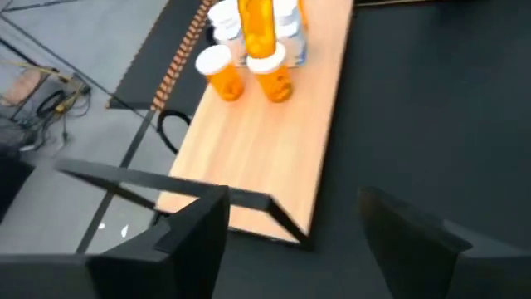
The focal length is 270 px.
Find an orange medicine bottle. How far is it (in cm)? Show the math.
Pixel: (257, 16)
Endpoints: (243, 29), (274, 27)
Apparent size = √((274 - 243)² + (29 - 27)²) = 31 px
Real size ≈ 3.1 cm
Depth = focal length · real size / apparent size = 270 · 3.1 / 31 = 27.0 cm
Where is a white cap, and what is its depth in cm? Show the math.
Pixel: (214, 59)
Endpoints: (198, 69), (229, 50)
Apparent size = √((229 - 198)² + (69 - 50)²) = 36 px
Real size ≈ 4.6 cm
Depth = focal length · real size / apparent size = 270 · 4.6 / 36 = 34.5 cm
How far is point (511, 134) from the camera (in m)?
0.299
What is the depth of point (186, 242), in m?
0.064
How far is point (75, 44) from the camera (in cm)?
258.1
